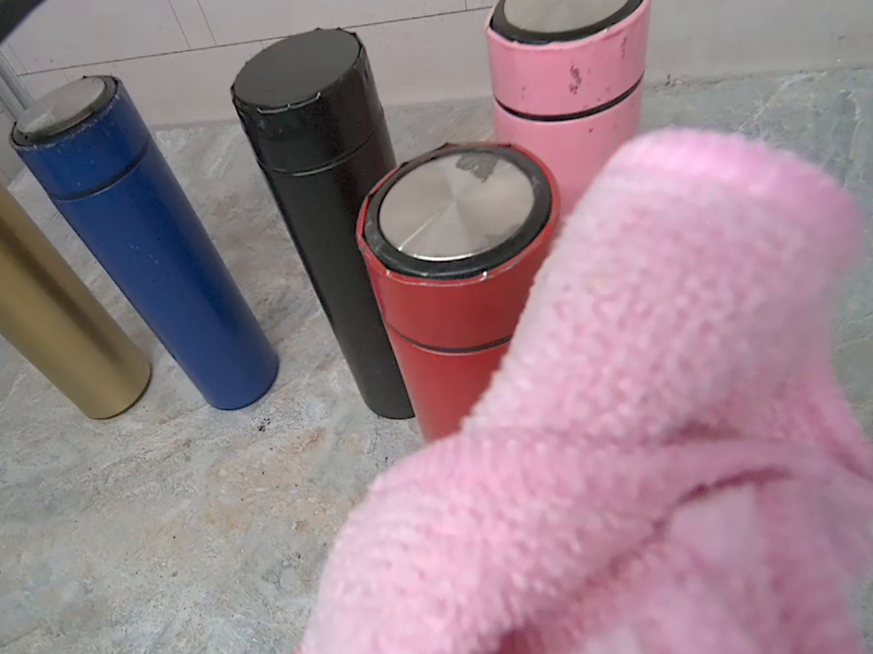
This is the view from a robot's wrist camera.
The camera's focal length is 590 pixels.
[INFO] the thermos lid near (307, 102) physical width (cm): 6
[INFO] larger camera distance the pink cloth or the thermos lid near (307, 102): thermos lid
